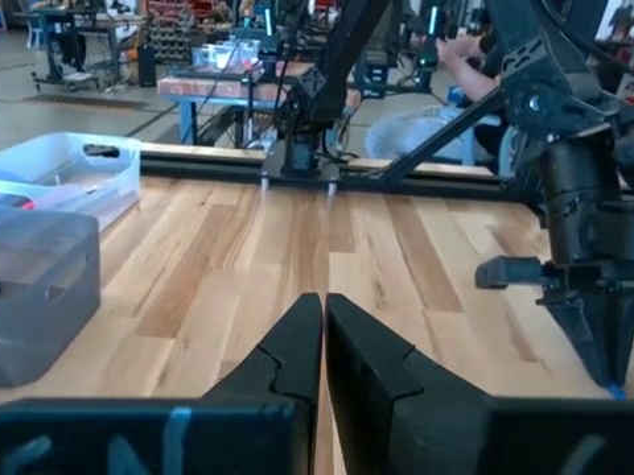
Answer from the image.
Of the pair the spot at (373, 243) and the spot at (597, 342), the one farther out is the spot at (373, 243).
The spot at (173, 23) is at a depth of 426.9 cm.
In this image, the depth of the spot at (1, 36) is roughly 470.1 cm.
